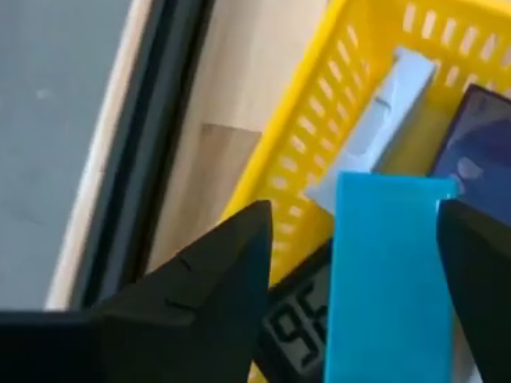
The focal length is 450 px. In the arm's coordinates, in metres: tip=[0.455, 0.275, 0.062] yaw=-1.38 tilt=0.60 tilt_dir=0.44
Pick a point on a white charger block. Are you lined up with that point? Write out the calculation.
White charger block: at (386, 114)
Where the gripper would land, going straight down: (364, 219)
Offset right in the picture: about 0.007 m
Offset up in the picture: about 0.036 m
Picture right, in the arm's axes = (cos(yaw), sin(yaw)) = (cos(-1.38), sin(-1.38)) = (0.190, -0.982)
Picture up, in the arm's axes = (-sin(yaw), cos(yaw)) = (0.982, 0.190)
Move = offset right * picture right + offset up * picture up = 0.007 * (0.190, -0.982) + 0.036 * (0.982, 0.190) = (0.037, 0.000) m
New position = tip + move = (0.455, 0.275) + (0.037, 0.000) = (0.492, 0.275) m
Length of the move = sqrt(0.037^2 + 0.000^2) = 0.037 m
Lined up (within 0.02 m)? 0.037 >= 0.02, so no
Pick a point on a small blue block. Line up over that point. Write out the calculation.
Small blue block: at (389, 332)
Where the gripper would land, going straight down: (364, 219)
Offset right in the picture: about 0.005 m
Offset up in the picture: about -0.030 m
Picture right, in the arm's axes = (cos(yaw), sin(yaw)) = (cos(-1.38), sin(-1.38)) = (0.190, -0.982)
Picture up, in the arm's axes = (-sin(yaw), cos(yaw)) = (0.982, 0.190)
Move = offset right * picture right + offset up * picture up = 0.005 * (0.190, -0.982) + (-0.030) * (0.982, 0.190) = (-0.029, -0.011) m
New position = tip + move = (0.455, 0.275) + (-0.029, -0.011) = (0.426, 0.264) m
Length of the move = sqrt((-0.029)^2 + (-0.011)^2) = 0.031 m
Lined up before the move (within 0.02 m)? 0.031 >= 0.02, so no
